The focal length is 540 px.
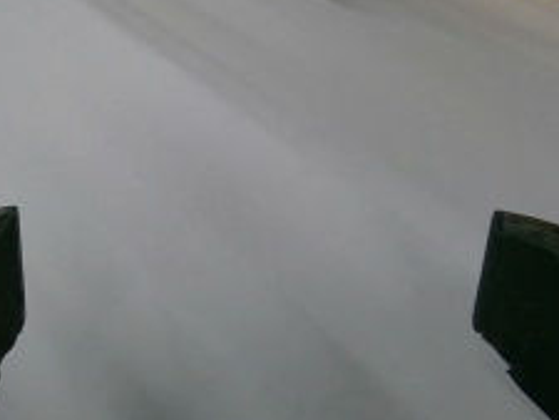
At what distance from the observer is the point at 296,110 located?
0.561 feet

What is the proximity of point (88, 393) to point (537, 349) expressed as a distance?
8.9cm

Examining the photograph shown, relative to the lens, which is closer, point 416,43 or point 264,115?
point 264,115

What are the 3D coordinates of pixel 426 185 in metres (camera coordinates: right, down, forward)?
(0.040, -0.007, 0.160)

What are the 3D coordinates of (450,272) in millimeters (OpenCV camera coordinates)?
(42, 16, 146)

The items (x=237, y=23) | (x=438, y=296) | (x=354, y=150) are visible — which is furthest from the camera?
(x=237, y=23)

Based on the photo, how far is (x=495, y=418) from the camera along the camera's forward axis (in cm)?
12.7

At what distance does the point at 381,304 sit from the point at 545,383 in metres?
0.06

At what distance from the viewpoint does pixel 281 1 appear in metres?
0.20

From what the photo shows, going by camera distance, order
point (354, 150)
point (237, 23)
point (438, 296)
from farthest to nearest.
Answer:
point (237, 23)
point (354, 150)
point (438, 296)

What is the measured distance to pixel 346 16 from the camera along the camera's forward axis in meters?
0.20

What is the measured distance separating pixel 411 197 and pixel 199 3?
0.11m

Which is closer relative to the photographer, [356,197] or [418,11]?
[356,197]

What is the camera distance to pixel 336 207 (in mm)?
153

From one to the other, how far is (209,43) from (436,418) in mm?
132

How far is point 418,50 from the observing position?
19.2 centimetres

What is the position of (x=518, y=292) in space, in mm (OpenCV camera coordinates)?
(36, 12, 89)

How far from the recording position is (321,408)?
0.404 ft

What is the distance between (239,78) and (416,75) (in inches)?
2.28

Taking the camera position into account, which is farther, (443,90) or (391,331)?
(443,90)

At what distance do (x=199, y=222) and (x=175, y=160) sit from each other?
0.074 feet

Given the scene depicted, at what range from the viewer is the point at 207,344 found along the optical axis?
128 mm

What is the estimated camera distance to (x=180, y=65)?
0.18 m
